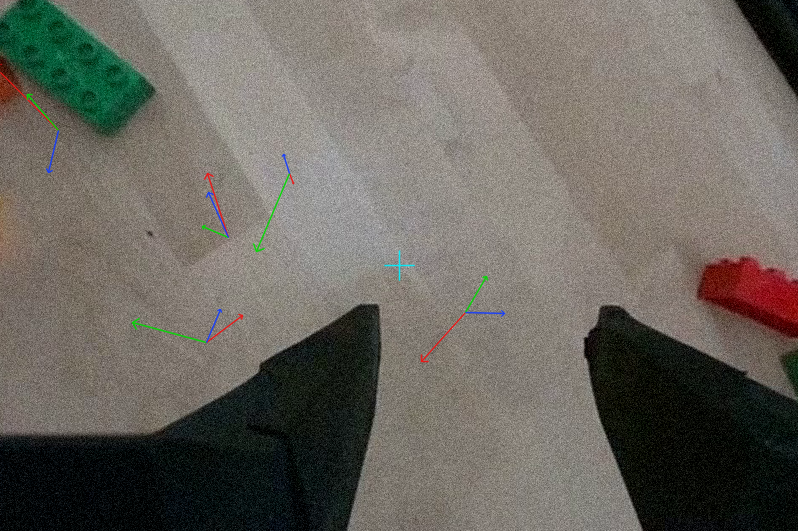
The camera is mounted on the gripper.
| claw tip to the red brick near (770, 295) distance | 229 mm. |
